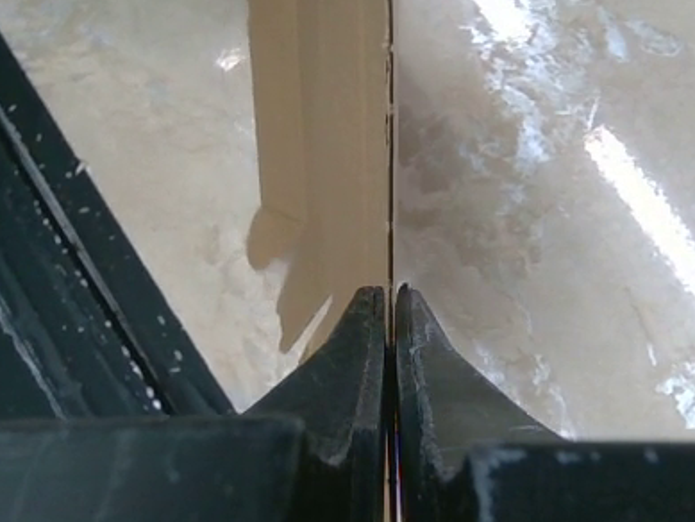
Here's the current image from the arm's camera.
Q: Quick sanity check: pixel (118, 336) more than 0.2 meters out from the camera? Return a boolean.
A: True
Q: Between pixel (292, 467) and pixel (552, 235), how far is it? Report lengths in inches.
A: approx 14.5 inches
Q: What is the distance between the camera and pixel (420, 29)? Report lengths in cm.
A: Estimated at 39.9 centimeters.
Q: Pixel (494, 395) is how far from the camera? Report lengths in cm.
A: It's roughly 8.7 centimeters from the lens.
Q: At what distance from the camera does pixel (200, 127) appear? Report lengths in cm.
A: 44.4 centimeters, roughly.
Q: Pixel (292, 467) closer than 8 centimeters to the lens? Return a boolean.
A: True
